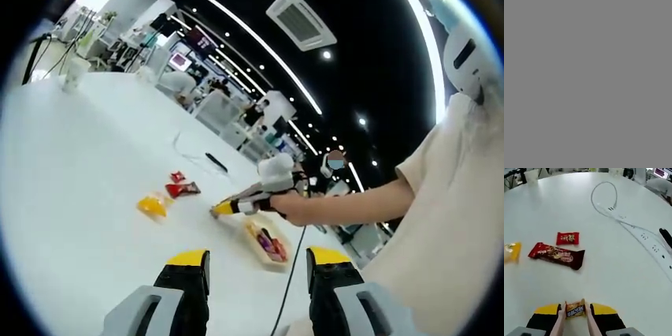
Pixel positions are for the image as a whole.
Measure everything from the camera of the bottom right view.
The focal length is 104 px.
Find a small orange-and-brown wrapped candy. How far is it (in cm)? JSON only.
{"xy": [575, 309], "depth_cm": 12.0}
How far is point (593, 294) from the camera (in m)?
0.149
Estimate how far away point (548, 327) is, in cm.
5.8
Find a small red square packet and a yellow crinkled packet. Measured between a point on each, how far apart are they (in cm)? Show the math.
Small red square packet: pixel (567, 238), depth: about 19.3 cm
Yellow crinkled packet: pixel (505, 252), depth: about 16.7 cm
Offset in the image plane: about 12.3 cm
Depth offset = 19.3 - 16.7 = 2.6 cm
Total distance = sqrt(offset in the image plane^2 + depth offset^2) = sqrt(12.3^2 + 2.6^2) = 12.6 cm
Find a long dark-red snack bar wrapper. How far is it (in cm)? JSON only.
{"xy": [557, 255], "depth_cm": 16.9}
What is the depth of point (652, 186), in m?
0.973
